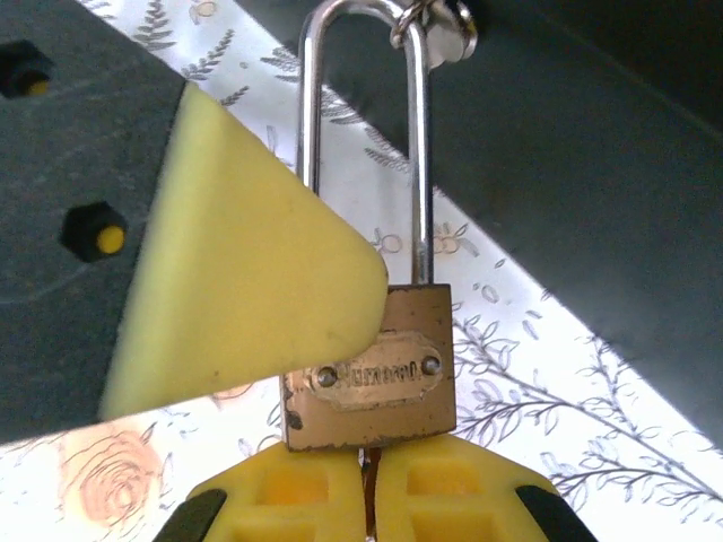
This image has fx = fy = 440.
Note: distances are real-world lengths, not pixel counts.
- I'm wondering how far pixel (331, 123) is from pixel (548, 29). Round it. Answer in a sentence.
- The actual distance between pixel (548, 29) and pixel (331, 123) is close to 9 centimetres.
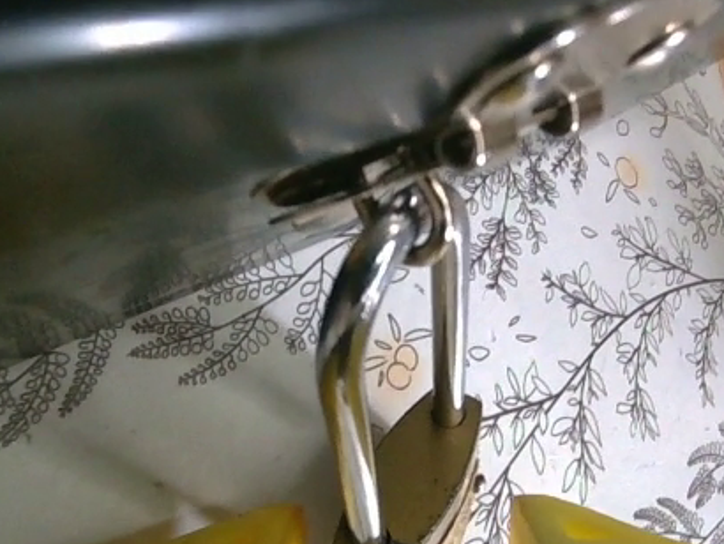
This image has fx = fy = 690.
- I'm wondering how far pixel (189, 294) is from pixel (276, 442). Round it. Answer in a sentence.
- The actual distance between pixel (276, 442) and pixel (189, 294) is close to 3 centimetres.
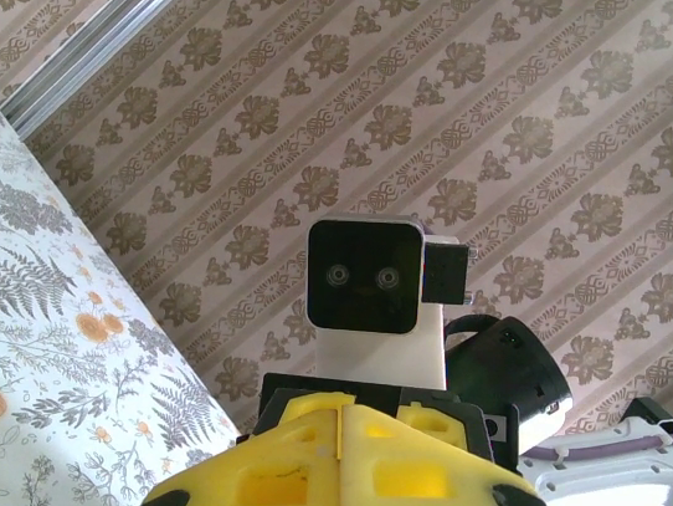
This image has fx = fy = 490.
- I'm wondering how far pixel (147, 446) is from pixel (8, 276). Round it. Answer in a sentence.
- The actual distance between pixel (8, 276) and pixel (147, 446) is close to 22 centimetres.
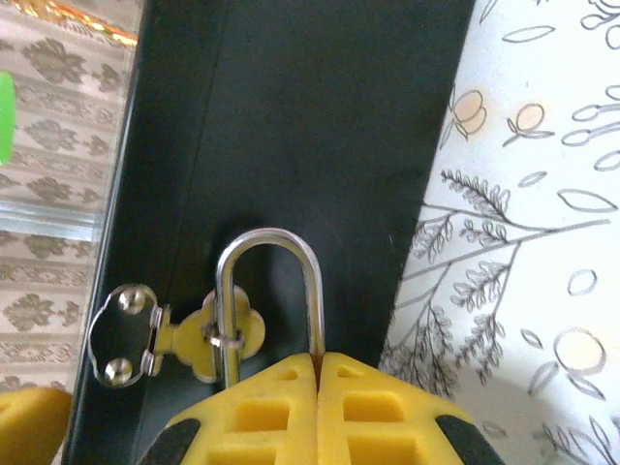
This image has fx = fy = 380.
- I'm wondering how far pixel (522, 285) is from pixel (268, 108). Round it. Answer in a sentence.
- The actual distance between pixel (268, 108) and pixel (522, 285) is close to 7 centimetres.
